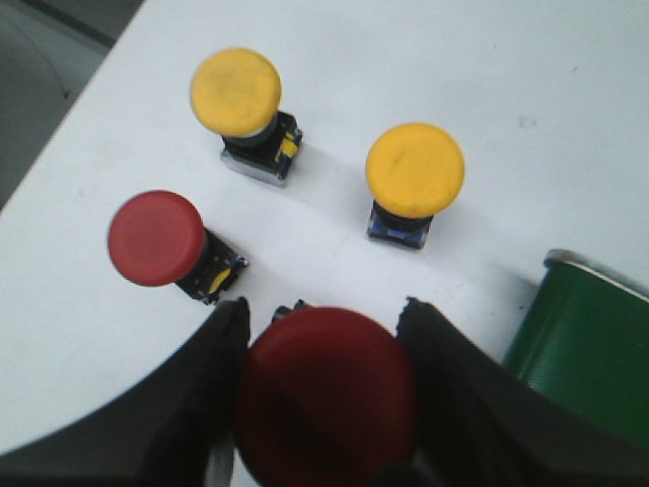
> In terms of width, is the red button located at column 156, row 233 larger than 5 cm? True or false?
false
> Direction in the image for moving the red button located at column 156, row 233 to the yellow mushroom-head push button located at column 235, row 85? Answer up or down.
up
